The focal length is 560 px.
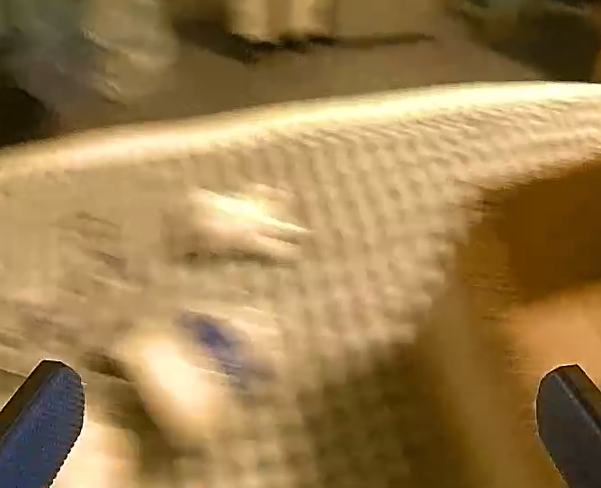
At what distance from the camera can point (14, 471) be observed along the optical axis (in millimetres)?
82

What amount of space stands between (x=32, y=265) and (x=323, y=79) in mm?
1332

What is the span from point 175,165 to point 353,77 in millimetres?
1239

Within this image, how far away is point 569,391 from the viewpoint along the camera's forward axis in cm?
9.6

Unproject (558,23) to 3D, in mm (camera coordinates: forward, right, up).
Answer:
(1580, 857, 721)

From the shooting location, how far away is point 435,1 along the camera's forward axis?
64.88 inches

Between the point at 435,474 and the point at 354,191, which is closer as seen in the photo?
the point at 435,474

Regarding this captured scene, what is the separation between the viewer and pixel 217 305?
40.9cm

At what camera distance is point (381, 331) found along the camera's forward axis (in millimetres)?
391

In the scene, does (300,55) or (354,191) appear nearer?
(354,191)

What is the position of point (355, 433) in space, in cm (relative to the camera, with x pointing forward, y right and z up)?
(34.2, 3.5, -12.4)

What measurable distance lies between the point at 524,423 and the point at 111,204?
38.6 cm

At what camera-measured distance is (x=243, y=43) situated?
1760mm

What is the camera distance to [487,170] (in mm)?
487

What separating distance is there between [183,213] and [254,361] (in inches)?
6.02

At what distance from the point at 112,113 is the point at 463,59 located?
1.14 m

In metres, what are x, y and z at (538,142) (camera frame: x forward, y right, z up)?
(0.511, 0.239, 0.100)

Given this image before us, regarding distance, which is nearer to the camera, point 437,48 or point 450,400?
point 450,400

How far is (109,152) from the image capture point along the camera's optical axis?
0.51m

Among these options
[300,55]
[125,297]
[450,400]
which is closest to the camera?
[450,400]

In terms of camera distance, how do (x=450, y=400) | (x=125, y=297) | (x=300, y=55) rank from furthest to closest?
(x=300, y=55), (x=125, y=297), (x=450, y=400)

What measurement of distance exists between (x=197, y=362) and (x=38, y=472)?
244 mm

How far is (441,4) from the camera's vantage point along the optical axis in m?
1.67
